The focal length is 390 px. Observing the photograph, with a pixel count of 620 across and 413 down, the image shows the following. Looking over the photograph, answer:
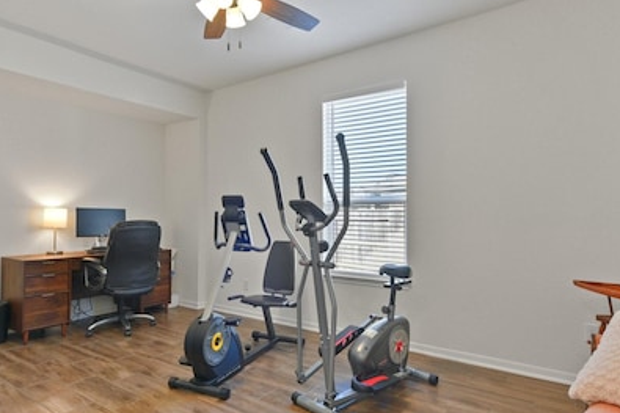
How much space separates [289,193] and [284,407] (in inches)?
92.7

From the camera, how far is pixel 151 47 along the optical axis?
3762 millimetres

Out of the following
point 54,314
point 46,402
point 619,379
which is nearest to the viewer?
point 619,379

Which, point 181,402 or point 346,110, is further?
point 346,110

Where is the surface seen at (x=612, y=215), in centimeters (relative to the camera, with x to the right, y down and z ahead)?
(201, 7, 261)

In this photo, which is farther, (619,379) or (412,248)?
(412,248)

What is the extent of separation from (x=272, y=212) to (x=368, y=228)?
119 cm

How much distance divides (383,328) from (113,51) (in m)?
3.57

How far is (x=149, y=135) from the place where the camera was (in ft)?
17.3

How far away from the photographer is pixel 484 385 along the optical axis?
8.91ft

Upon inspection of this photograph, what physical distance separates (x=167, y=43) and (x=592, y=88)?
3.46 meters

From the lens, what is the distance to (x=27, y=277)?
3.66 meters

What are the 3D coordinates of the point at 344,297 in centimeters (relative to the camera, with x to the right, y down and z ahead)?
(34, 90, 384)

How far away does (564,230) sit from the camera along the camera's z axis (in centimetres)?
277

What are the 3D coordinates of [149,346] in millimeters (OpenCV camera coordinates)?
(-1464, 1284, 3592)

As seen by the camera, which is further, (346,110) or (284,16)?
(346,110)

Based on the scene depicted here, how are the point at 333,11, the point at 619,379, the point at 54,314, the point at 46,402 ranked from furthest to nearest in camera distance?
the point at 54,314, the point at 333,11, the point at 46,402, the point at 619,379

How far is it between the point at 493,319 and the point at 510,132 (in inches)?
56.5

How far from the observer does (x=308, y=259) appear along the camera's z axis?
2554 millimetres

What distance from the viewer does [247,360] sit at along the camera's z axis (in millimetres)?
3088

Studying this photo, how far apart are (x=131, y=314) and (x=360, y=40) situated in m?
3.70

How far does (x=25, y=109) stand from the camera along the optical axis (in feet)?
13.7

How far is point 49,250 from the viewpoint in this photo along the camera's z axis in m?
4.33
